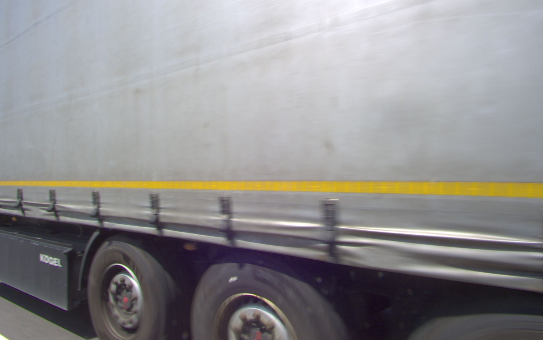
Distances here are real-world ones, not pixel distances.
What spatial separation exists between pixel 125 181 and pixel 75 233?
2125 mm

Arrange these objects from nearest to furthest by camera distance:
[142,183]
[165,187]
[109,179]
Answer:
[165,187] → [142,183] → [109,179]

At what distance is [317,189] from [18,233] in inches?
164

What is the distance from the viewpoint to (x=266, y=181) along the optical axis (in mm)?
1625

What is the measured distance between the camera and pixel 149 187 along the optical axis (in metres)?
2.12

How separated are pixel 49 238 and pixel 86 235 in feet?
1.22

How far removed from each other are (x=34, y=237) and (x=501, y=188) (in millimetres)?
4443

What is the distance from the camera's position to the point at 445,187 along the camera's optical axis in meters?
1.30

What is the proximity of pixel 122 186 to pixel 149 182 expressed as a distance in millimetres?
281

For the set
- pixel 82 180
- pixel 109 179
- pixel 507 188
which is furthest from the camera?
pixel 82 180

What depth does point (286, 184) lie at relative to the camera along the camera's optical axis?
1.63 metres

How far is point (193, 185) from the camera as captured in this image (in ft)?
6.08

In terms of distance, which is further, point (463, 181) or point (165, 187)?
point (165, 187)

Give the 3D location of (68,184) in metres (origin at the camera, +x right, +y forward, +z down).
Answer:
(-1.85, 2.78, 0.13)

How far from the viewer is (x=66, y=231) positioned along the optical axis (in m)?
3.92

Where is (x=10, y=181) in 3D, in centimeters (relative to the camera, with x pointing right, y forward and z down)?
(-303, 353, 14)

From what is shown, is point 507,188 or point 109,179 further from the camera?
point 109,179

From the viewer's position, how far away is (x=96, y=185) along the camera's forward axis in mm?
2436

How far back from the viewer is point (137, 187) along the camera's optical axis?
86.3 inches

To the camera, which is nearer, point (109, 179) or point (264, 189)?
point (264, 189)

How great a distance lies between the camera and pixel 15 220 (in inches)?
184

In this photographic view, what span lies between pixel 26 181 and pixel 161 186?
2.30 metres

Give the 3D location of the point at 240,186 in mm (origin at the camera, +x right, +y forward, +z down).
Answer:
(-174, 1716, 91)
